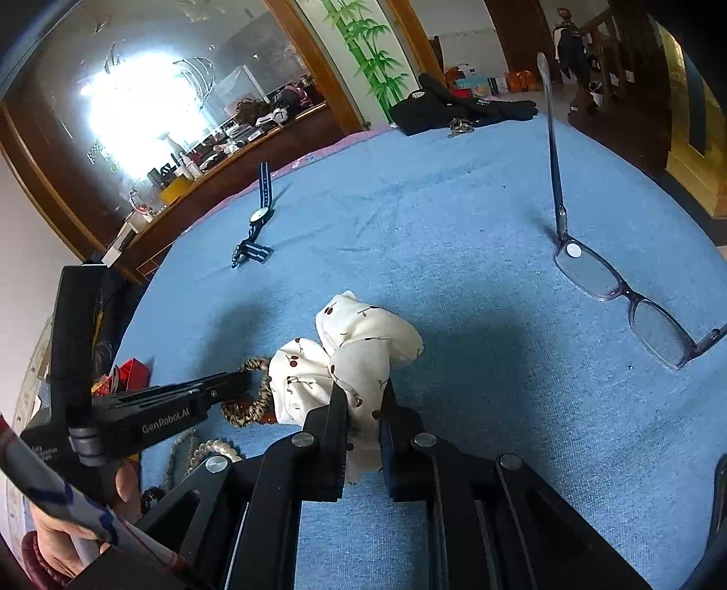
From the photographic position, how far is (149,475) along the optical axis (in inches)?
7.71

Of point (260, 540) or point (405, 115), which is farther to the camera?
point (405, 115)

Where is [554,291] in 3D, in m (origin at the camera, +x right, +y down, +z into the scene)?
(0.129, -0.015, 0.151)

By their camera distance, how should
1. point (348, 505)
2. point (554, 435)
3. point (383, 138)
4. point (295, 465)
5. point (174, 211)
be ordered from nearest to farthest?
point (295, 465) → point (554, 435) → point (348, 505) → point (383, 138) → point (174, 211)

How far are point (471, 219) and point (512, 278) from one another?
0.078m

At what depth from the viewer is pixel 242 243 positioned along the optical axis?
0.349 meters

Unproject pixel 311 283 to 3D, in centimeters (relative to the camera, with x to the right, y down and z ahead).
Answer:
(-4.4, -2.8, 25.8)

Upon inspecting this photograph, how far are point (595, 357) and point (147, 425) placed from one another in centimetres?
24.2

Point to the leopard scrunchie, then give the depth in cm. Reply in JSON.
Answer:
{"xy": [255, 404], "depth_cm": 19.2}

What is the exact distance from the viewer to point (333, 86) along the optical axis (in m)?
0.522

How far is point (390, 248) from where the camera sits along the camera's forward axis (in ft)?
0.794

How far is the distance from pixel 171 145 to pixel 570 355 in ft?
3.915

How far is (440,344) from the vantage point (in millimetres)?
168

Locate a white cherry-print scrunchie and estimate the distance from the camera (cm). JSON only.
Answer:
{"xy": [359, 336], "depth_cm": 11.0}

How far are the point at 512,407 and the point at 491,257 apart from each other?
4.46 inches

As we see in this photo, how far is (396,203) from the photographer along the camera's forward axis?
0.933 feet

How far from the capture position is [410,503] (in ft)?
0.390

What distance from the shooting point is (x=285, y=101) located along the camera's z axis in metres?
0.560

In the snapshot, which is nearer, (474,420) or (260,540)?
(260,540)

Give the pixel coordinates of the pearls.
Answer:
(218, 449)
